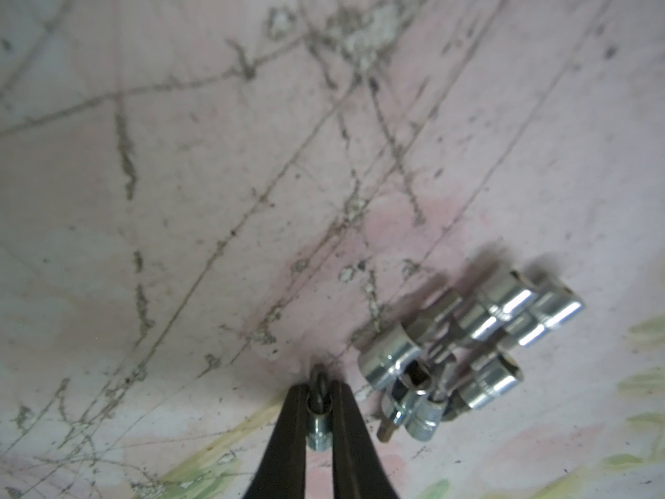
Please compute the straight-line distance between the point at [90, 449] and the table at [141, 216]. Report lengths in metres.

roughly 0.100 m

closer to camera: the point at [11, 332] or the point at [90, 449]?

The point at [11, 332] is in front.

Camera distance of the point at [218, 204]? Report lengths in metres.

Approximately 0.059 m.

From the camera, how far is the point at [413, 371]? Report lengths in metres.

Estimated at 0.087 m.

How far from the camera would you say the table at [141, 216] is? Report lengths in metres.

About 0.058 m from the camera.

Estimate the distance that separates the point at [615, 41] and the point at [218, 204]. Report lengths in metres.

About 0.080 m, straight-line.

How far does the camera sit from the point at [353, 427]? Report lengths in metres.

About 0.075 m from the camera.

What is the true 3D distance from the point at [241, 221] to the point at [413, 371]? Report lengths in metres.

0.065 m or so.

